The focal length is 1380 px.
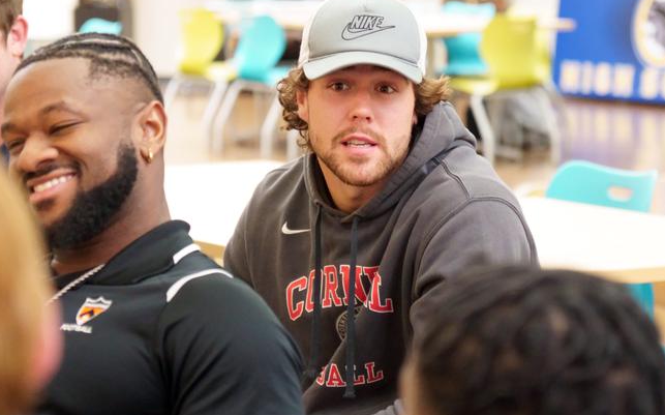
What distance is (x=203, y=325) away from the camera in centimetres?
167

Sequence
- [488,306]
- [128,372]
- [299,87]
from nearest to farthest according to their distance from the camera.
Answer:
[488,306] < [128,372] < [299,87]

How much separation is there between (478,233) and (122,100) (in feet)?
2.25

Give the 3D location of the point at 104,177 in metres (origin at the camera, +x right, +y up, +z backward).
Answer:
(-0.31, 0.04, -1.87)

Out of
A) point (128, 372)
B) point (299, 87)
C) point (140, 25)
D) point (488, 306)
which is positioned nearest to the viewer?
point (488, 306)

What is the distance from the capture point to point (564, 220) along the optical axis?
138 inches

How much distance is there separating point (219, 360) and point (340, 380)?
0.84 meters

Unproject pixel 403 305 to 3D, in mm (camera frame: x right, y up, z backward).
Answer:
(123, -170, -2387)

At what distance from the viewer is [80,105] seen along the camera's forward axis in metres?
1.87

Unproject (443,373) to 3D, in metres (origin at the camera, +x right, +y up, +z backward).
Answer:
(0.09, -0.14, -1.13)

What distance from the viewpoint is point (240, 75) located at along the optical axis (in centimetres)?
1016

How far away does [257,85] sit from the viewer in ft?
33.3

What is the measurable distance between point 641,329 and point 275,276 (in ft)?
5.25

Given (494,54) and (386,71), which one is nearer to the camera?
(386,71)

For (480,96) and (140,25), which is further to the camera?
(140,25)

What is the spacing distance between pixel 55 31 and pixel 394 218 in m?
13.2

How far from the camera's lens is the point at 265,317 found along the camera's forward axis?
1.66 metres

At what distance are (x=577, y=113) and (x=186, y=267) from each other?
36.1 feet

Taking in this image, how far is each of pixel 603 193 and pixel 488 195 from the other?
5.54 ft

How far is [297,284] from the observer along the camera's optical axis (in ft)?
8.59

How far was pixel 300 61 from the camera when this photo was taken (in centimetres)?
272

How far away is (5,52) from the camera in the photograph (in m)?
3.15

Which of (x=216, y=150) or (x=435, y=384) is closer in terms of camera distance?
(x=435, y=384)
